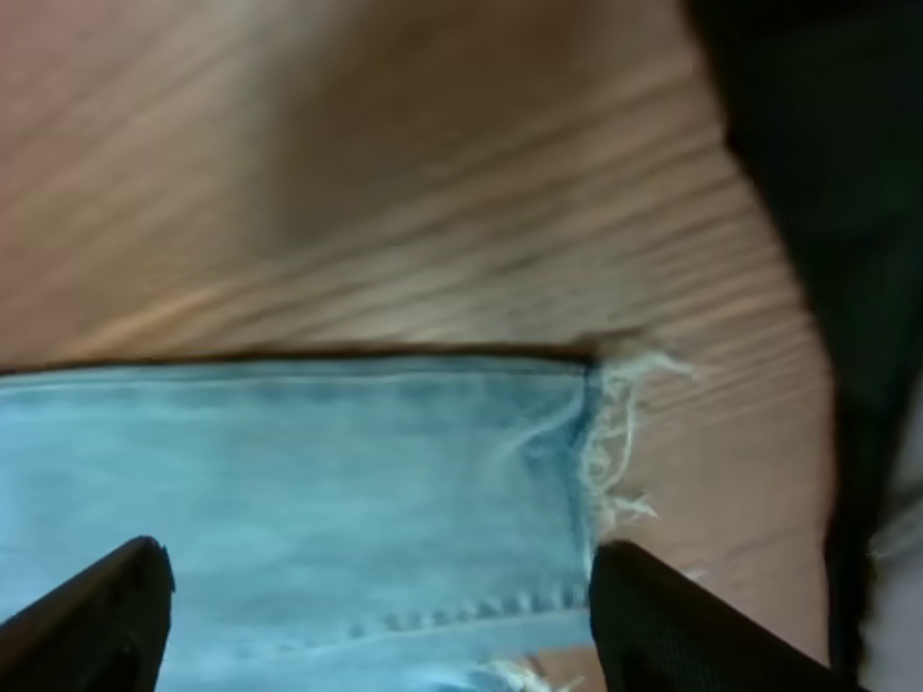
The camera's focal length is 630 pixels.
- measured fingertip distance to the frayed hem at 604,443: 5.0 inches.
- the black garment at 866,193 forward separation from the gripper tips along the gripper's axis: 2.2 inches.
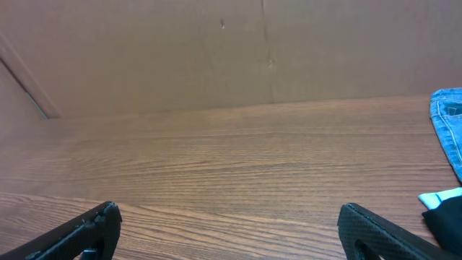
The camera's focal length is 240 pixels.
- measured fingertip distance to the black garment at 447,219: 10.5 inches.
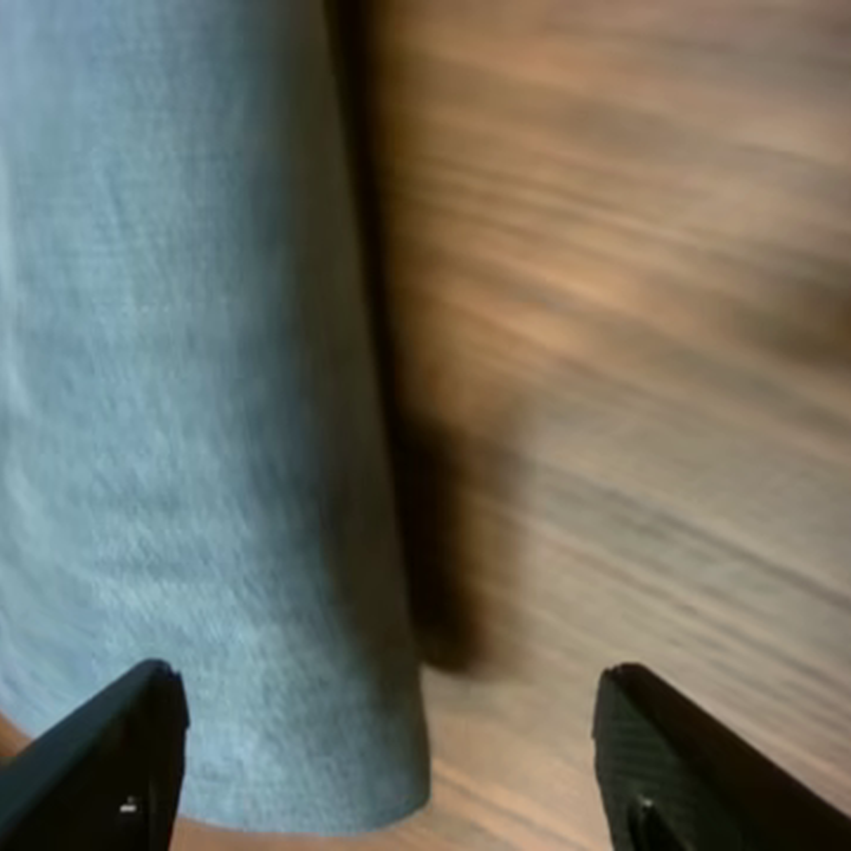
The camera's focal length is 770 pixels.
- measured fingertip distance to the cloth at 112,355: 3.6 inches.
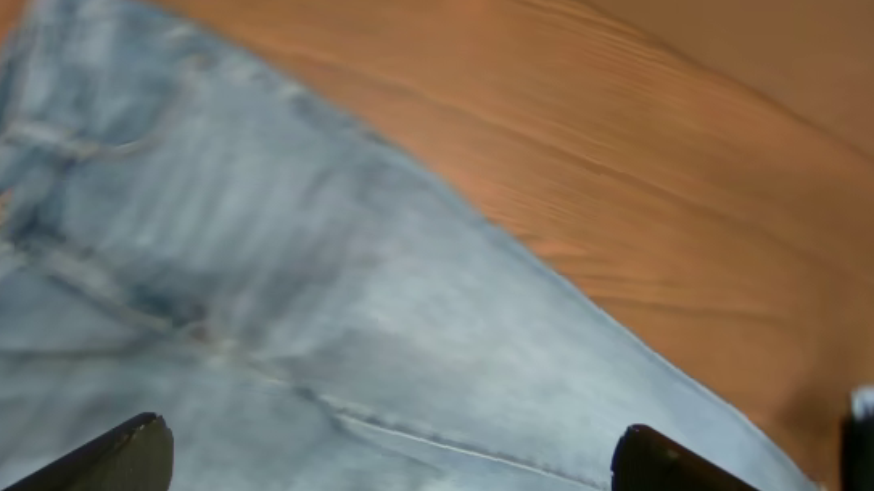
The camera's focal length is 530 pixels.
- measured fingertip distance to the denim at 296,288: 13.1 inches.
